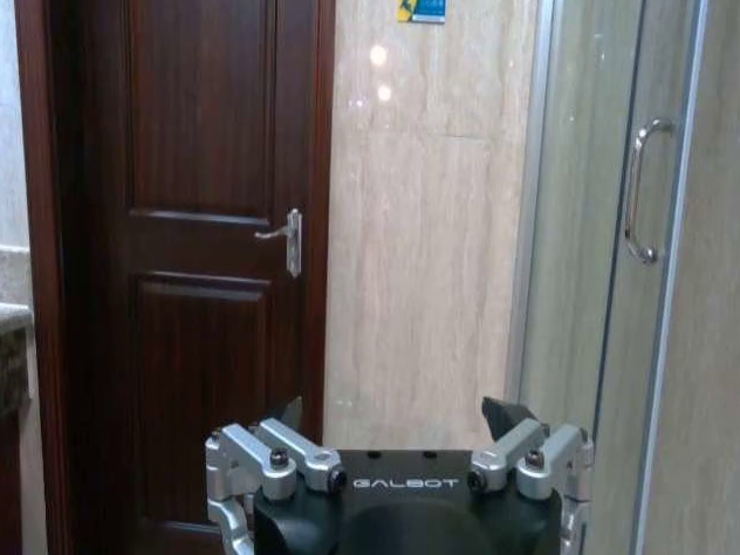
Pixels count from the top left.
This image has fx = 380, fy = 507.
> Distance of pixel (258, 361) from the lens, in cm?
Its depth is about 116.7cm.
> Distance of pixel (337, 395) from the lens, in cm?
Its depth is about 105.8cm.
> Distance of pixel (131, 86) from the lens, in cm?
Its depth is about 109.6cm.
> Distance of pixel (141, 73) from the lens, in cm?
Its depth is about 109.3cm.
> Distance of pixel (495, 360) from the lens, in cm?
Its depth is about 102.7cm.
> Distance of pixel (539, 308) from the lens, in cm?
Its depth is about 92.8cm.
